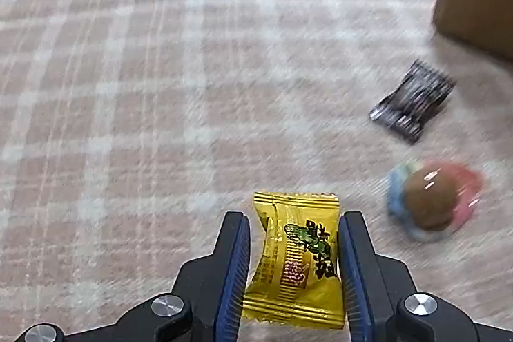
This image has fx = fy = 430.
Someone behind the camera is looking at the yellow candy at [295, 284]. Which way should they turn their head to see the round sweet, left or right?

right

If x runs from the photo's left edge rightward, is the round sweet's x minus the yellow candy at [295, 284]'s x positive?

yes

Suppose a leash fixed at the camera lets a toy go as far as the round sweet at most. Could the toy get to the yellow candy at [295, 284]?

yes

If a ripple spread out evenly in all directions from the camera, which object would it pass first, the round sweet or the yellow candy at [295, 284]?

the yellow candy

Which half of the photo, right or left, would you crop off to get rid of the dark packet at [418, 97]?

right

